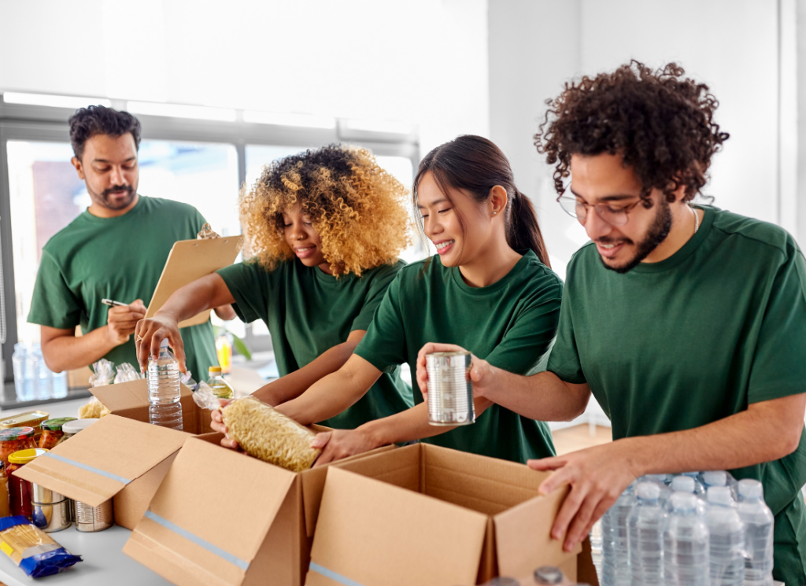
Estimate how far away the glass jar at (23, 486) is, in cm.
153.4
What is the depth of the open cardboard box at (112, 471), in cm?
137.5
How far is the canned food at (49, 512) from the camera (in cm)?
147.1
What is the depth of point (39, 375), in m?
3.504
